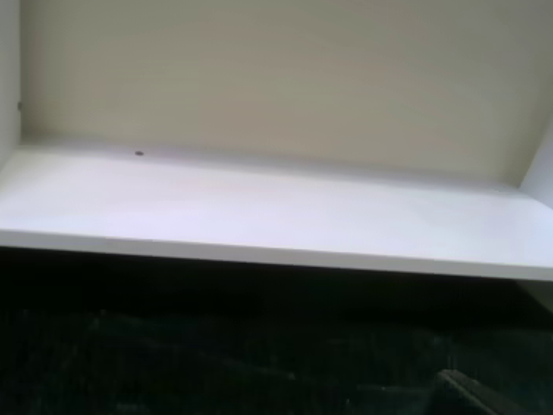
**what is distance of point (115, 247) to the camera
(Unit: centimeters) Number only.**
30.0

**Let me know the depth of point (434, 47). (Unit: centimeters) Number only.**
50.2

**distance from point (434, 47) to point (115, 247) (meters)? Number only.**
0.372

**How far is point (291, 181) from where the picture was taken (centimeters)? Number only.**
45.4

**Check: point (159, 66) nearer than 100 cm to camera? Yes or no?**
yes

